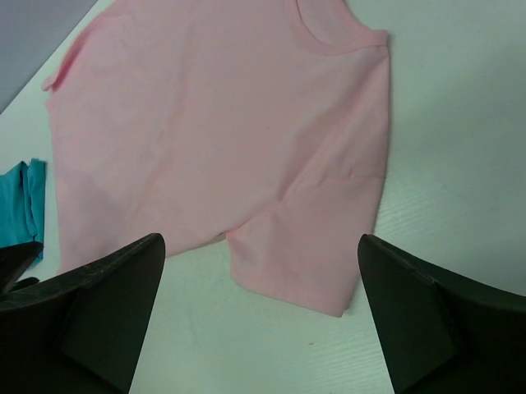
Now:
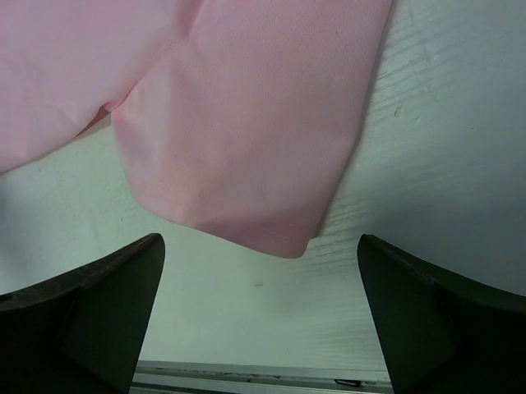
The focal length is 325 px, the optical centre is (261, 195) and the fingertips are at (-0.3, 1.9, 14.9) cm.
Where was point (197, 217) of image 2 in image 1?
[281, 292]
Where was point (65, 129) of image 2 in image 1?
[191, 242]
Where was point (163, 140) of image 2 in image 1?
[261, 252]
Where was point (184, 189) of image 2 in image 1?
[275, 278]
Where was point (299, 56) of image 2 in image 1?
[341, 213]
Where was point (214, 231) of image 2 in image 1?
[291, 300]
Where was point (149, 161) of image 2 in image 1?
[254, 262]
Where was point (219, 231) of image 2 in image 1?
[294, 300]
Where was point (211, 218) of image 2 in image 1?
[290, 293]
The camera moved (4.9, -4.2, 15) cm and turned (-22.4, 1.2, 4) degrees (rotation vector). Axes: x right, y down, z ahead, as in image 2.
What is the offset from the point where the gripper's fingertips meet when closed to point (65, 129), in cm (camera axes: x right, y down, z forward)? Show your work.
Match in image 1: (191, 242)
Lens distortion: small
With the camera's turn undone = (191, 242) rotated by (22.4, -1.2, -4) degrees = (181, 118)
Disparity in x = 181 - 65 = 116 px
Pixels from centre = 181 - 261 = -80 px
Depth = (focal length * move right - pixels from centre * move ahead) / disparity = (325 * 4.9 - (-80) * 15) / 116 = (1592.5 - (-1200)) / 116 = 2792.5 / 116 = 24.1 cm
Right of the camera ≈ -14.7 cm
Down from the camera ≈ -5.0 cm
Offset = (right, down, depth) - fingertips = (-14.7, -5.0, 24.1) - (-0.3, 1.9, 14.9) = (-14.4, -6.9, 9.2) cm
Between the fingers? no
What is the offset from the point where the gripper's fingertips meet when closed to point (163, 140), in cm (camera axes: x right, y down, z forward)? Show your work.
Match in image 1: (261, 252)
Lens distortion: small
With the camera's turn undone = (261, 252) rotated by (22.4, -1.2, -4) degrees = (254, 123)
Disparity in x = 254 - 163 = 91 px
Pixels from centre = 254 - 261 = -7 px
Depth = (focal length * move right - pixels from centre * move ahead) / disparity = (325 * 4.9 - (-7) * 15) / 91 = (1592.5 - (-105)) / 91 = 1697.5 / 91 = 18.7 cm
Right of the camera = (x - centre x) * depth / focal length = (163 - 261) * 18.7 / 325 = -5.6 cm
Down from the camera = (y - centre y) * depth / focal length = (140 - 195) * 18.7 / 325 = -3.2 cm
Offset = (right, down, depth) - fingertips = (-5.6, -3.2, 18.7) - (-0.3, 1.9, 14.9) = (-5.3, -5.1, 3.8) cm
Between the fingers? no
